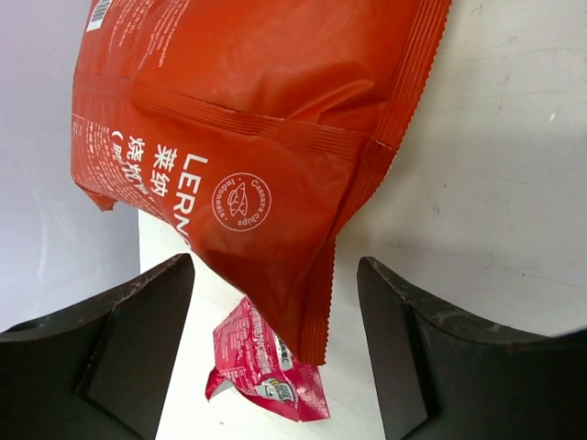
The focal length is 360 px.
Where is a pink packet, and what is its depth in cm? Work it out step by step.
Location: (255, 361)
Endpoints: (213, 336), (300, 420)
Span in the image = sqrt((300 - 213)**2 + (420 - 336)**2) = 121 px
True span ~ 8.5 cm
Distance from the camera = focal length * true span / span in the image = 360 * 8.5 / 121 = 25.3 cm
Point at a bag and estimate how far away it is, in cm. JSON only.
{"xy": [248, 121], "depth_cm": 15.1}
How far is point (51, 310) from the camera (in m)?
0.386
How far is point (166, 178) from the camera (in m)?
0.163
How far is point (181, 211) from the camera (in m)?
0.164
